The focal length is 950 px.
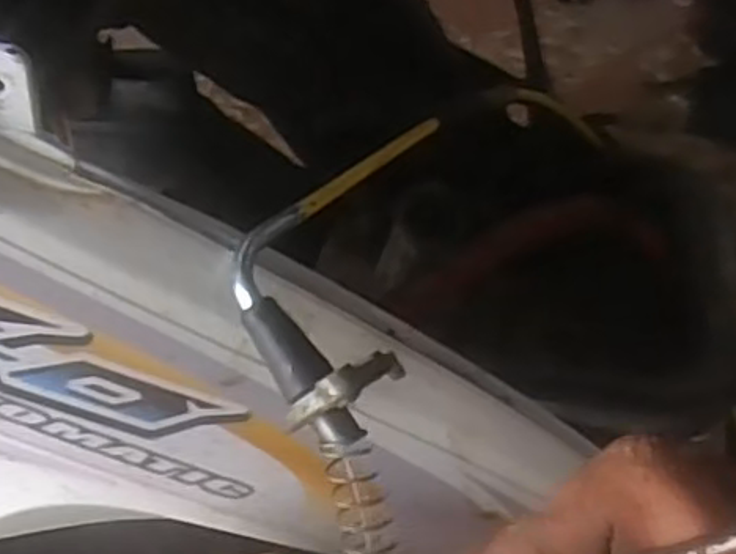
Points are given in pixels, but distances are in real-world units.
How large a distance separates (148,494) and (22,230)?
0.275 ft

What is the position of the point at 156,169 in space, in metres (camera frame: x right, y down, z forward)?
(-0.128, -0.065, 0.569)

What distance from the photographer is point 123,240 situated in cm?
22.9

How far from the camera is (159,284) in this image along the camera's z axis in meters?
0.233

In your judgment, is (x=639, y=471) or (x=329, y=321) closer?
(x=639, y=471)

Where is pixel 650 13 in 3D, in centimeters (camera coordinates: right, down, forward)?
(38.3, -36.0, 134.4)

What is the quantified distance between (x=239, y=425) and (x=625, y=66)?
113.8cm

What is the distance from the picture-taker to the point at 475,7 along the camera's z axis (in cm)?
132.9

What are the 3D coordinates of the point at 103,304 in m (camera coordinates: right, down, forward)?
(-0.065, 0.007, 0.229)

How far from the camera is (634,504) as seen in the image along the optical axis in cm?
17.9

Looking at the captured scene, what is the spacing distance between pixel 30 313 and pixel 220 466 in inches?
2.62

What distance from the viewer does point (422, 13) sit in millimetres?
465

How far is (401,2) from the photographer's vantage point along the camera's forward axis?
461 millimetres

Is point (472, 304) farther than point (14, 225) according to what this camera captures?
Yes

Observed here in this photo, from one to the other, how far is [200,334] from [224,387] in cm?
1.6

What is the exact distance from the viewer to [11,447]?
0.245 m

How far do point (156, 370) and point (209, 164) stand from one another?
0.359 m

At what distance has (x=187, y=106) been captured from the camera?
56.8 cm

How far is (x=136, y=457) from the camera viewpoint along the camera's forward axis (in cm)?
25.0

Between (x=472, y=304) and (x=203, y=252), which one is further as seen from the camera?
(x=472, y=304)

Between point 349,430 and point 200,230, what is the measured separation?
6.3cm

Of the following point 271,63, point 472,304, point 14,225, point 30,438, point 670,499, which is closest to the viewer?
point 670,499

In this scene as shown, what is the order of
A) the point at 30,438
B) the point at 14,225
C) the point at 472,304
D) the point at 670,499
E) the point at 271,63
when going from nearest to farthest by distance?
the point at 670,499 < the point at 14,225 < the point at 30,438 < the point at 472,304 < the point at 271,63
